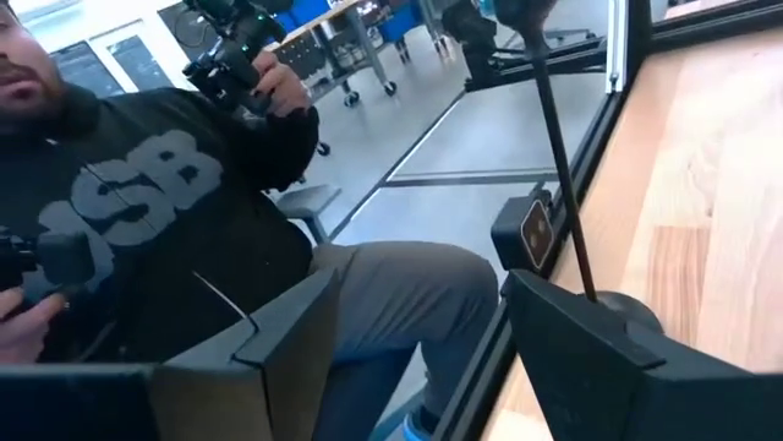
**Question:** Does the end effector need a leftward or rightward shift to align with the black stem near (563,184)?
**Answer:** right

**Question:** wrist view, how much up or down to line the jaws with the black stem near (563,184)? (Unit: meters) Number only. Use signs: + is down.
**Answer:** -0.002

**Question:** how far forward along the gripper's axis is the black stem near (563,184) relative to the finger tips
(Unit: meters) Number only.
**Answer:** 0.094

